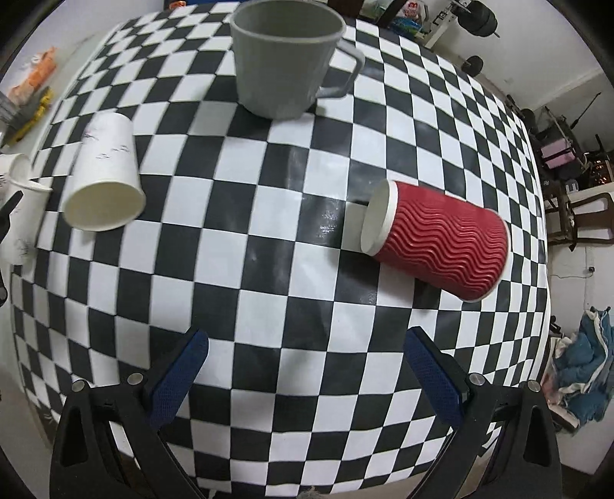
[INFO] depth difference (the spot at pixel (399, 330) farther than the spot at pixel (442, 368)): 13.0 cm
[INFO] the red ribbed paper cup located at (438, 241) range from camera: 14.3 cm
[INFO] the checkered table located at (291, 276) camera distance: 19.1 cm
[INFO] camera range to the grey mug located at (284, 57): 11.5 cm
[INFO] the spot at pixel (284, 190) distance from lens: 19.3 cm
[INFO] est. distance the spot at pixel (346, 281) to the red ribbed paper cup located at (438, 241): 8.5 cm
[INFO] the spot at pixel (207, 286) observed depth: 17.8 cm
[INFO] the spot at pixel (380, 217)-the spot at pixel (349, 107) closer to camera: The spot at pixel (380, 217)
